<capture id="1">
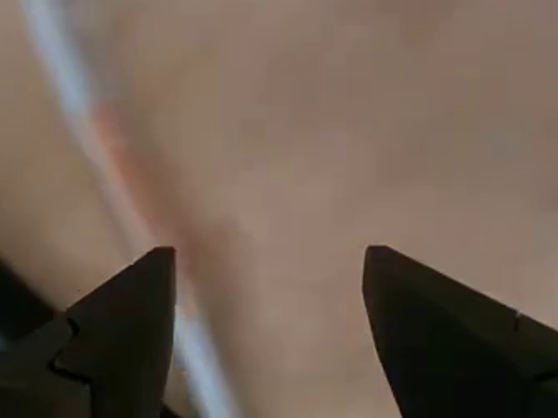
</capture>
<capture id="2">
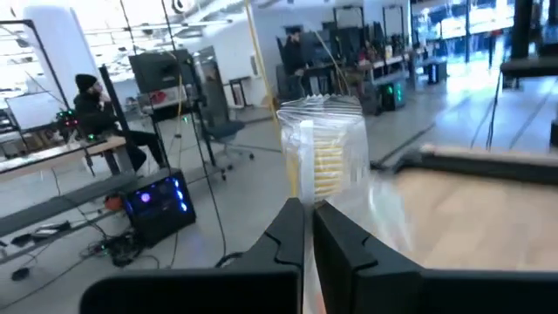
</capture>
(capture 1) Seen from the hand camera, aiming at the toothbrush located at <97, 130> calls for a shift up.
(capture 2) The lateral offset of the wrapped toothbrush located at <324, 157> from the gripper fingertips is 0.5 cm to the right.
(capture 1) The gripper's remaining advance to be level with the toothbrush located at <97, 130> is 4.3 cm.
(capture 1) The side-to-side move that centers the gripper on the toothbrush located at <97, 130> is 4.2 cm to the left.
